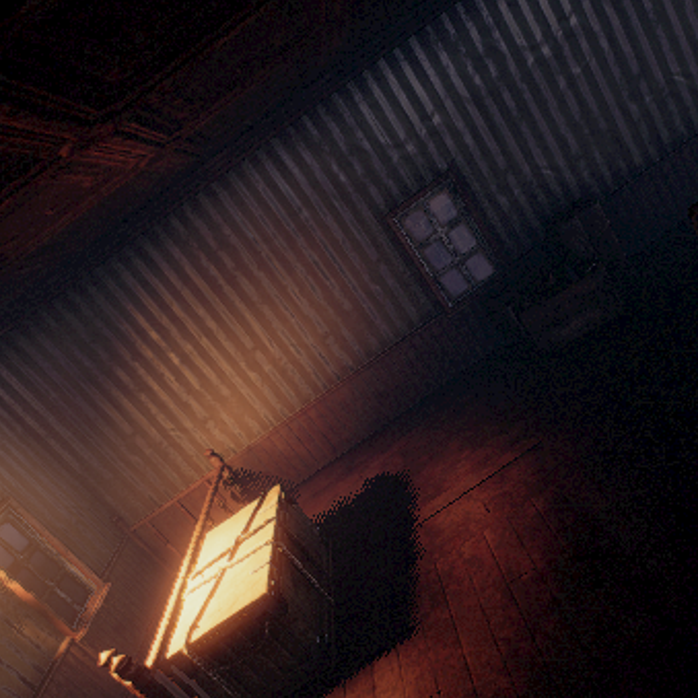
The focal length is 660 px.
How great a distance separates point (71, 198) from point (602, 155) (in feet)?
20.9

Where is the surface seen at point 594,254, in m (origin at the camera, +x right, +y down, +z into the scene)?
(2.97, -1.12, 7.86)

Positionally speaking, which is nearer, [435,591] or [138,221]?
[435,591]

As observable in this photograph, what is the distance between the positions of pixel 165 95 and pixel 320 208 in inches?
164

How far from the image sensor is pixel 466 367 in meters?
9.14

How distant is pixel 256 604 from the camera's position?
497 cm

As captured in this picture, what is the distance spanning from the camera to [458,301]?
352 inches

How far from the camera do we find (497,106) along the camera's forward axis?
8485 mm

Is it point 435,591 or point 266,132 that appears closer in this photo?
point 435,591

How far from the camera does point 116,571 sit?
8.55 meters

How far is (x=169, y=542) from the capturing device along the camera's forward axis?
31.1ft

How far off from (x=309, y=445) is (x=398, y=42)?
16.8 feet

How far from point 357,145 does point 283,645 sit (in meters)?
5.94

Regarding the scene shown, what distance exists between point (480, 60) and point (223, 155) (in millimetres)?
3283

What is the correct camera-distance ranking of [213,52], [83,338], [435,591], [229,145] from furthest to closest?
[83,338]
[229,145]
[435,591]
[213,52]

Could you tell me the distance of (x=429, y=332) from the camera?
901 centimetres

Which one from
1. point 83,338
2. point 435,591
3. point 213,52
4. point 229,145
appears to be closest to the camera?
point 213,52

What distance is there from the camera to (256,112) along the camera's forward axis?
7.47 m

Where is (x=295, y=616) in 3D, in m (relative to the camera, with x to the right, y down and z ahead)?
(-0.42, 2.15, 5.11)

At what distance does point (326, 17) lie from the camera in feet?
18.2

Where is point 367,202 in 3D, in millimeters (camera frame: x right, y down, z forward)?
(280, -1783, 8673)

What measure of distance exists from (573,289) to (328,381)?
138 inches
